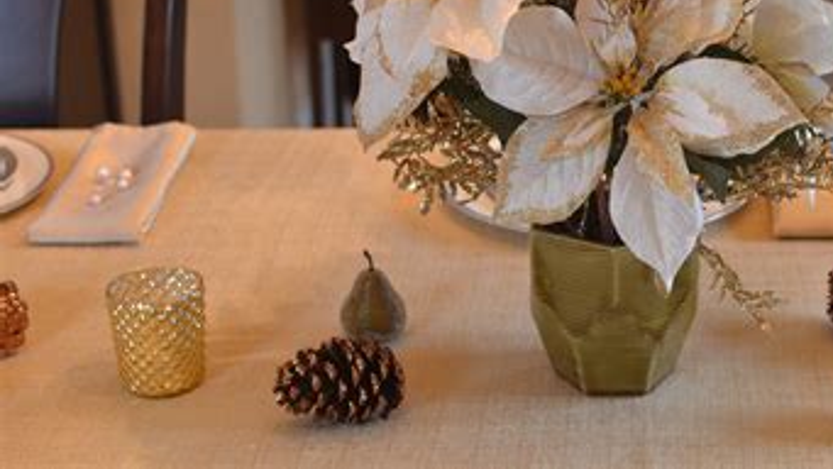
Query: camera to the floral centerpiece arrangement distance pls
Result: about 1.65 m
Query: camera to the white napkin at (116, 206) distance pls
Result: about 2.09 m
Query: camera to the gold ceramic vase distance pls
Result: about 1.79 m
